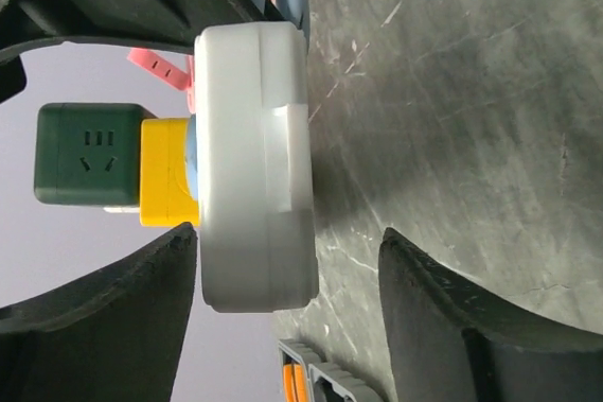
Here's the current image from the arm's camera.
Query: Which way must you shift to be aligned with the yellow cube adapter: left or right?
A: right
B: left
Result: B: left
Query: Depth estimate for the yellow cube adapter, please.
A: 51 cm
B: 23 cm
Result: B: 23 cm
